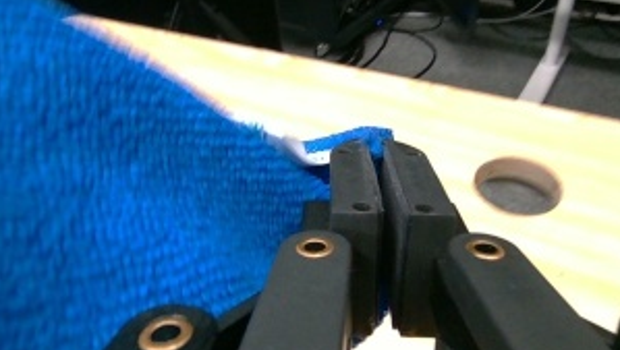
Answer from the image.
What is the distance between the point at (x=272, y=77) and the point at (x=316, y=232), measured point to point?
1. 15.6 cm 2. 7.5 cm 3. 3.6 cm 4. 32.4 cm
4.
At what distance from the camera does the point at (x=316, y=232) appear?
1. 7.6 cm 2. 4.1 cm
1.
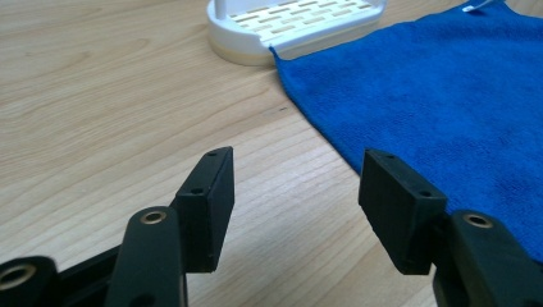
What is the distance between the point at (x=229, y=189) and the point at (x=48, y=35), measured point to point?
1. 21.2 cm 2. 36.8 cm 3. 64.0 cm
1.
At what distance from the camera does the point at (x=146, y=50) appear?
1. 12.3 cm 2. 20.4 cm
2.
